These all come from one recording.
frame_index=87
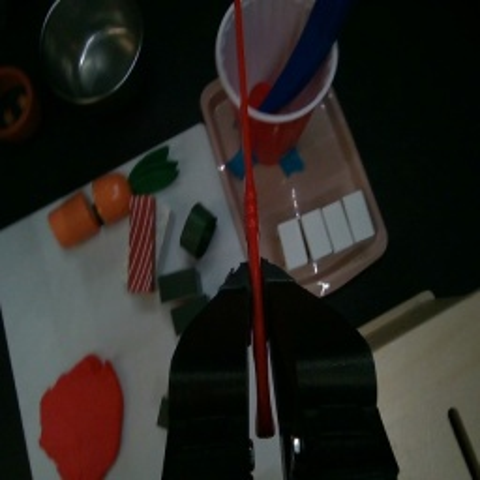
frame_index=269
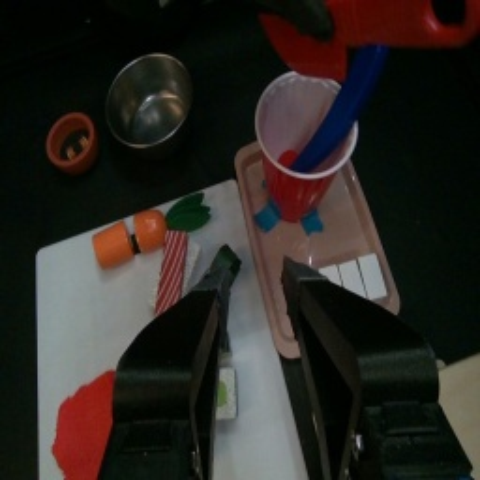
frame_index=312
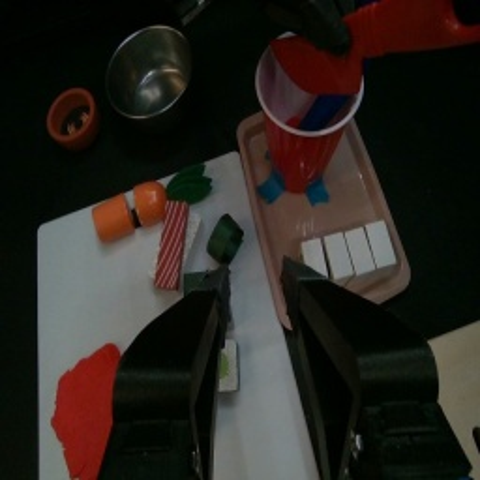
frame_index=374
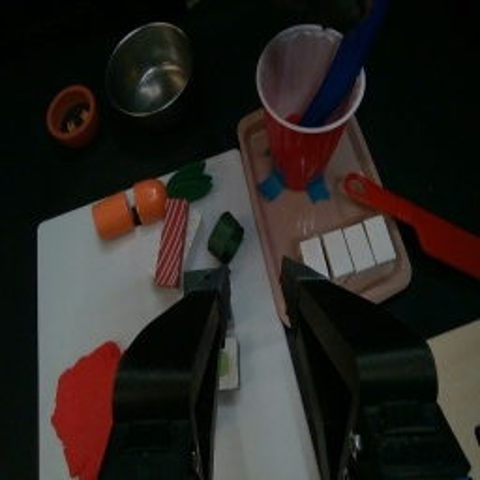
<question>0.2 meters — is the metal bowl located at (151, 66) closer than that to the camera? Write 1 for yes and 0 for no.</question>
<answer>0</answer>
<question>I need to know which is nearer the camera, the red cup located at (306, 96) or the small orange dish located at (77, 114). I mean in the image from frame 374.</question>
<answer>The red cup</answer>
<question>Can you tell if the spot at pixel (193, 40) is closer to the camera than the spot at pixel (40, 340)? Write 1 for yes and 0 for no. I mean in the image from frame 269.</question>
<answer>0</answer>
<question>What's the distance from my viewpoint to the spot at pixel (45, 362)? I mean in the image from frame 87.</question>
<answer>0.303 meters</answer>
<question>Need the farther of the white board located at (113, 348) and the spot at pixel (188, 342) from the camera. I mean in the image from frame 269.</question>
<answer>The white board located at (113, 348)</answer>
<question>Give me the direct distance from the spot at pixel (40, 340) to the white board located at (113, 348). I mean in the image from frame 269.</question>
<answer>0.088 meters</answer>
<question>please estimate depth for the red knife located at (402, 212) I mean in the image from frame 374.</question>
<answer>0.315 meters</answer>
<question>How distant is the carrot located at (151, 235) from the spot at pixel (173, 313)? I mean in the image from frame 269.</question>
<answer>0.257 meters</answer>
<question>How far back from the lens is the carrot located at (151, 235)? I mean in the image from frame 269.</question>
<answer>0.338 meters</answer>
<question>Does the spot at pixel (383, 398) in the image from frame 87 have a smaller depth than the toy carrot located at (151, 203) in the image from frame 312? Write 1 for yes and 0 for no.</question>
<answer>1</answer>
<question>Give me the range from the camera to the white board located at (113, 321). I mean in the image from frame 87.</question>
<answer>0.306 meters</answer>
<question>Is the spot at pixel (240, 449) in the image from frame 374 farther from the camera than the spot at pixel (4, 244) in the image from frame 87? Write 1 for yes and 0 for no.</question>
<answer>0</answer>
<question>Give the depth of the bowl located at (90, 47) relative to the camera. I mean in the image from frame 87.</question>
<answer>0.351 meters</answer>
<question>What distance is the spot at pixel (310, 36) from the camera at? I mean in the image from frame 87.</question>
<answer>0.226 meters</answer>
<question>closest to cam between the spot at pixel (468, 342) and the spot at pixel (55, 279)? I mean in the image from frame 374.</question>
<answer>The spot at pixel (468, 342)</answer>
